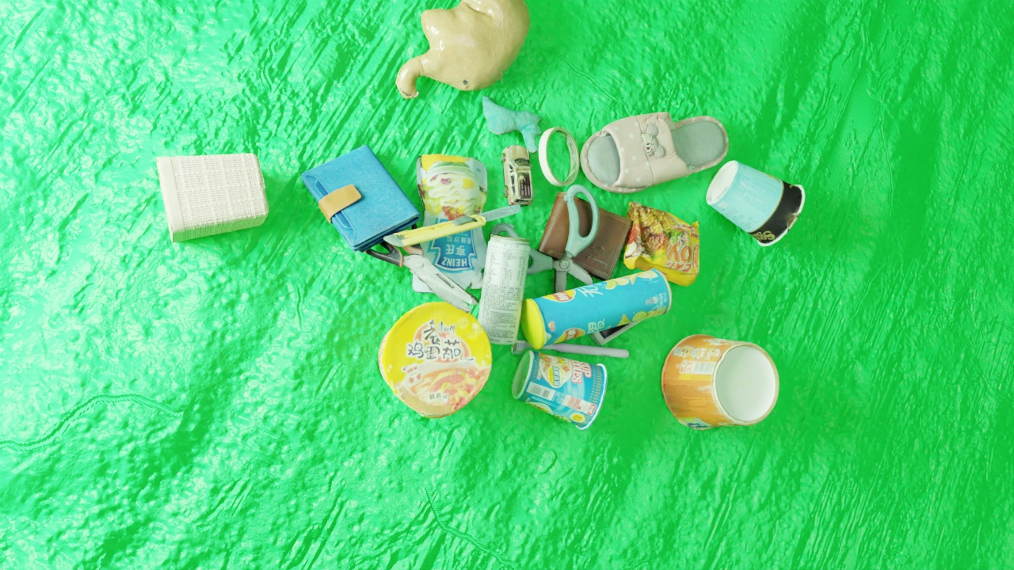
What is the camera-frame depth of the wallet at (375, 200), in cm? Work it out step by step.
Opposite edges: (321, 164), (381, 242)
Physical span across the view ≈ 12.7 cm
Apparent span = √((381 - 321)² + (242 - 164)²) = 98 px
Focal length ≈ 730 px
Distance = focal length × physical span / apparent span = 730 × 12.7 / 98 = 94.6 cm
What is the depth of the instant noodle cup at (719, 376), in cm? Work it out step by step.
Opposite edges: (661, 382), (779, 382)
Physical span across the view ≈ 17.8 cm
Apparent span = 779 - 661 = 118 px
Distance = focal length × physical span / apparent span = 730 × 17.8 / 118 = 110.1 cm
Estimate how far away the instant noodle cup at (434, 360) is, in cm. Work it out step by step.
Opposite edges: (434, 302), (434, 417)
Physical span across the view ≈ 14.9 cm
Apparent span = 417 - 302 = 115 px
Distance = focal length × physical span / apparent span = 730 × 14.9 / 115 = 94.6 cm
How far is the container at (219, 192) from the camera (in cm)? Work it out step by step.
Opposite edges: (162, 197), (266, 197)
Physical span across the view ≈ 12.5 cm
Apparent span = 266 - 162 = 104 px
Distance = focal length × physical span / apparent span = 730 × 12.5 / 104 = 87.7 cm
